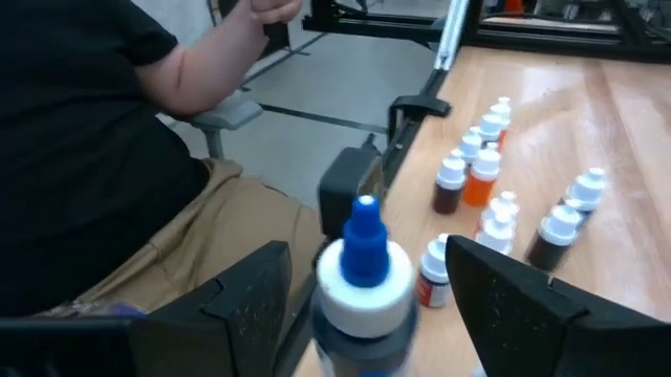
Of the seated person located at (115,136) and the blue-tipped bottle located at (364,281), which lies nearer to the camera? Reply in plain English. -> Comparing the seated person located at (115,136) and the blue-tipped bottle located at (364,281), the smaller distance from the camera belongs to the blue-tipped bottle.
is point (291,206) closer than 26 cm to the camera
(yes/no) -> no
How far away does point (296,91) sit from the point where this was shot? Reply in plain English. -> Point (296,91) sits 229.5 cm from the camera.
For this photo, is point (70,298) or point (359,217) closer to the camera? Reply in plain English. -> Point (70,298) and point (359,217) differ in depth, and the closer of them is point (359,217).
